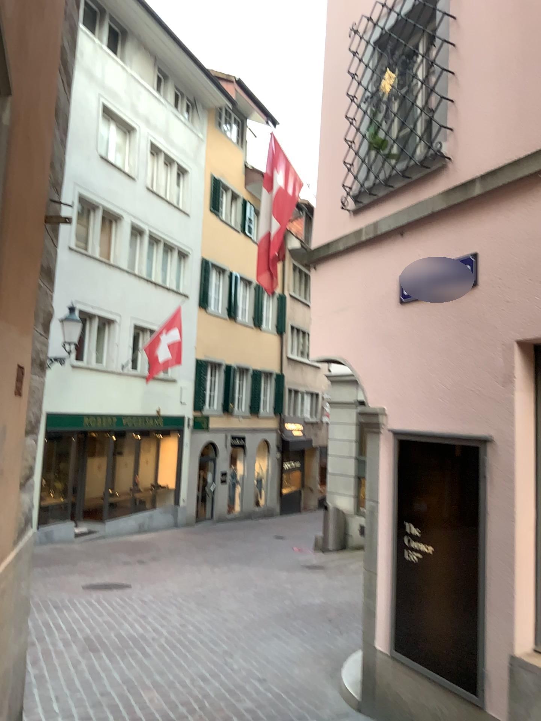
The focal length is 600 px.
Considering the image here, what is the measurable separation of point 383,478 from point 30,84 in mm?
3413

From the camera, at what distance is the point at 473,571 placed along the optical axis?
361 centimetres

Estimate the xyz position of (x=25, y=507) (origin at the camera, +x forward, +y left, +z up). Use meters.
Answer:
(3.00, 1.22, -0.74)

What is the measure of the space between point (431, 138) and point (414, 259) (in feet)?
2.79

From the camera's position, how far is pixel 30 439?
9.96 ft

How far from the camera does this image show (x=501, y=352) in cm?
357

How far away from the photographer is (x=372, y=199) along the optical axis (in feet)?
15.8

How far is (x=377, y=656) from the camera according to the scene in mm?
4406

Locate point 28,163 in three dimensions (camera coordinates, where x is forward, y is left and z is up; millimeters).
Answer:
(2422, 977, 783)

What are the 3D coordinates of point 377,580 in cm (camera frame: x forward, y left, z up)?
(446, -78, -164)

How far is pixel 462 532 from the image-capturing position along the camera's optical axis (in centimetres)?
371

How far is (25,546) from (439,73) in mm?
4002

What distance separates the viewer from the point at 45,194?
8.47ft

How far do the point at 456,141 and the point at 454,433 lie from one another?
77.2 inches

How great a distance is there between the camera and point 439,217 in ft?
13.7

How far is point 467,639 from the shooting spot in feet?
11.9

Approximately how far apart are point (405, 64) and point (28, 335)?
11.4 ft

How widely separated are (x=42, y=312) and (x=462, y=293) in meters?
2.55
